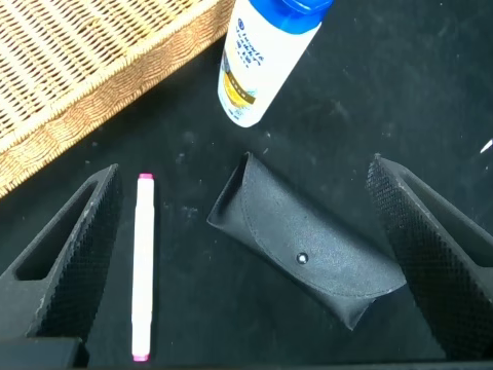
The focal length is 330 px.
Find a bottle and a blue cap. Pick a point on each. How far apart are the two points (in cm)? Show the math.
Bottle: at (273, 25), depth ≈ 18.0 cm
Blue cap: at (294, 15), depth ≈ 17.0 cm
Difference across the image ≈ 0.9 cm
Depth difference = 18.0 − 17.0 = 1.0 cm
Straight-line distance = √(difference across the image² + depth difference²) = √(0.9² + 1.0²) = 1.3 cm
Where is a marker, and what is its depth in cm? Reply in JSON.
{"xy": [144, 222], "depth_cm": 28.5}
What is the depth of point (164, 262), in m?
0.288
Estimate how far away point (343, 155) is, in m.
0.327
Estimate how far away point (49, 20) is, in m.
0.310
